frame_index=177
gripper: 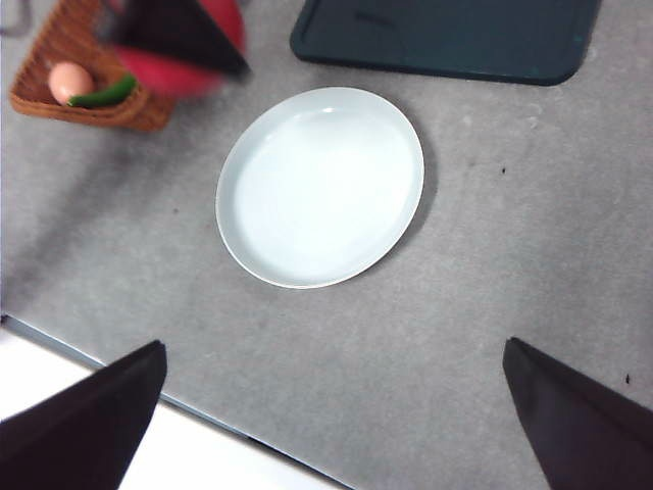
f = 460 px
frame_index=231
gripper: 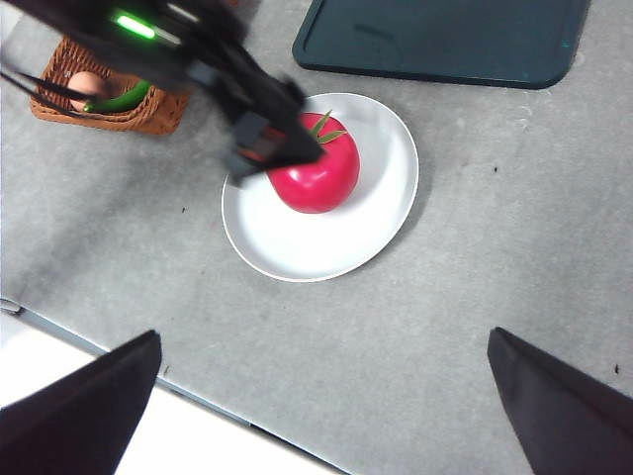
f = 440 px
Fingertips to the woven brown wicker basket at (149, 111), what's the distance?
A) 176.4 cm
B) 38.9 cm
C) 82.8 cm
B
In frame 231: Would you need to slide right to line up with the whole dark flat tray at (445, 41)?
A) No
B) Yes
B
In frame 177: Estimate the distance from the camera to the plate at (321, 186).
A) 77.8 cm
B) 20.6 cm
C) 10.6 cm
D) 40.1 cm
D
